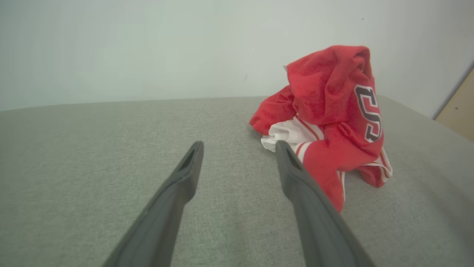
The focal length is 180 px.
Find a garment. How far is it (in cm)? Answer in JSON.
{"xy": [324, 108], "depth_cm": 20.4}
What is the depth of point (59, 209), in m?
0.17
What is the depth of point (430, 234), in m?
0.18
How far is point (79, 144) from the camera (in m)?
0.24
